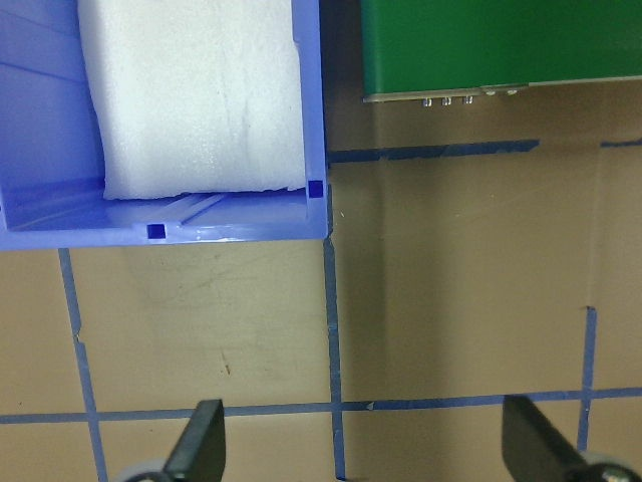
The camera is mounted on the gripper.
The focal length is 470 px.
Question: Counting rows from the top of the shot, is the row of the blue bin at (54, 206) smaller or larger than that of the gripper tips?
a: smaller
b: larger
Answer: a

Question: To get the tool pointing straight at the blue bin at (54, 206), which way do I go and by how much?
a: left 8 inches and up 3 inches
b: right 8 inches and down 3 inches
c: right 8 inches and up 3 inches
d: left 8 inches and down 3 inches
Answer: a

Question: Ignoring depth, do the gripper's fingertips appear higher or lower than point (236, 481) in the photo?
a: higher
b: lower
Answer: a

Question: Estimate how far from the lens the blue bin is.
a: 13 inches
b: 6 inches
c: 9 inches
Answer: a

